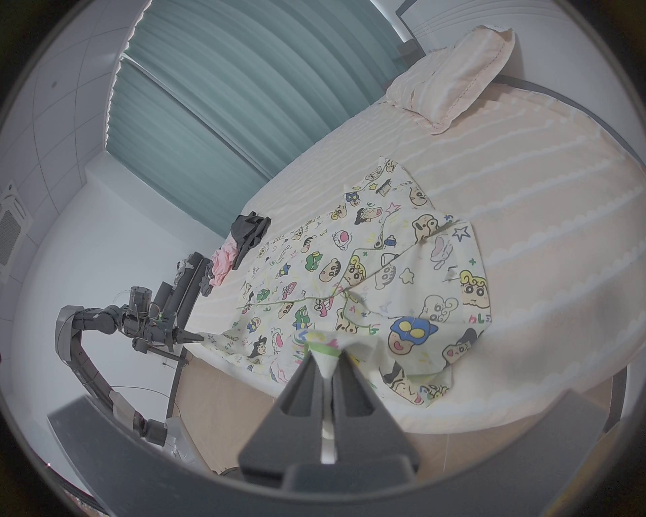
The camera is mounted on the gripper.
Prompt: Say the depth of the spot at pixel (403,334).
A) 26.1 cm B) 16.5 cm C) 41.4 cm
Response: B

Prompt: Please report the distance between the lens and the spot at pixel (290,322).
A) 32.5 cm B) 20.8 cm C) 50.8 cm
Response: A

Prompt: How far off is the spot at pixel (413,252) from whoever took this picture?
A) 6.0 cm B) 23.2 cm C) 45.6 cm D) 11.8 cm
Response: B

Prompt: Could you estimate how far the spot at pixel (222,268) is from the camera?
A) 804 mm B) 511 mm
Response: A

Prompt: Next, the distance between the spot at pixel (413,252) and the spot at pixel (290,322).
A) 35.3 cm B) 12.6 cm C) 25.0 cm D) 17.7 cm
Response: C

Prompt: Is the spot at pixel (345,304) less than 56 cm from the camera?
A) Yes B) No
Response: A

